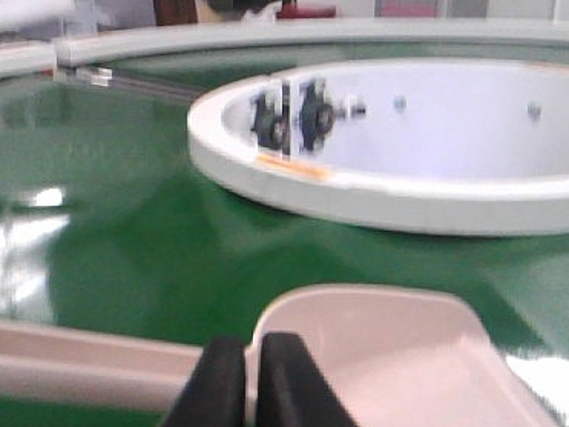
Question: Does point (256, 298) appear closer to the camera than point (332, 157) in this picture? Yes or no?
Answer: yes

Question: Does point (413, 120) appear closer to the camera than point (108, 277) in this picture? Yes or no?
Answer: no

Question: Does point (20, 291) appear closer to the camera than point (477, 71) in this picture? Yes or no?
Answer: yes

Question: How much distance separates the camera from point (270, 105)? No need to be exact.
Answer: 1.01 meters

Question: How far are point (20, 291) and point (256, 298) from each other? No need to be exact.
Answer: 0.17 meters

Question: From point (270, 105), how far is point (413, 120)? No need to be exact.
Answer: 0.27 meters

